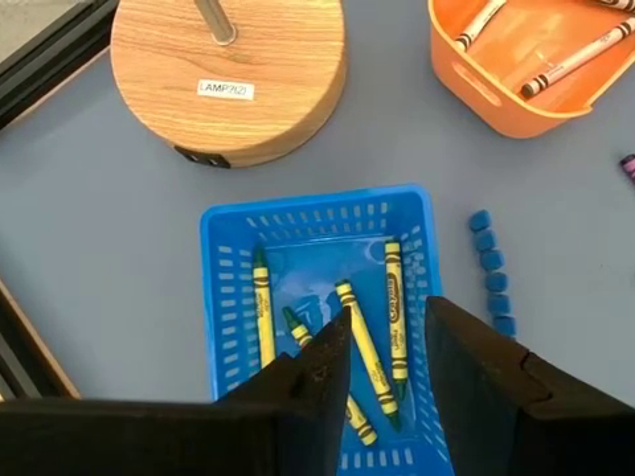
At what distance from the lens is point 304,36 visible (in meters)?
0.24

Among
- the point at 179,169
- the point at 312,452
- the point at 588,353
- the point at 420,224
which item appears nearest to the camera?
the point at 312,452

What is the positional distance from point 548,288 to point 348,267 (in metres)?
0.12

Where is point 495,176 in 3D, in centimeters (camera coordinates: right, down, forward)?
(10.9, -3.7, 25.7)

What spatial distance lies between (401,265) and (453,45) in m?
0.12

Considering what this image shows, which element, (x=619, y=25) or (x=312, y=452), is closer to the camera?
(x=312, y=452)

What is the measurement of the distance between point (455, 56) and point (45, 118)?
10.33 inches

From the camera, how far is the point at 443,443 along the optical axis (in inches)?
8.06

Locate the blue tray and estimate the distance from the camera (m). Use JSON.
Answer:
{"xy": [308, 251], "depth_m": 0.261}

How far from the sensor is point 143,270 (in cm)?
27.3

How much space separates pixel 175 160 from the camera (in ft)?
0.92

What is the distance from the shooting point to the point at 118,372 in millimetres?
268

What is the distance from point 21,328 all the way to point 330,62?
0.817 ft

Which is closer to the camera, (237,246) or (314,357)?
(314,357)

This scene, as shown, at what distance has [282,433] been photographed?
0.121 feet

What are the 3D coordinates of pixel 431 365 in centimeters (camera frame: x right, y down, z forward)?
(2.6, 2.9, 9.4)

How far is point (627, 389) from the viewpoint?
23.5 cm

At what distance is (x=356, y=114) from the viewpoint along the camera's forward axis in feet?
0.89
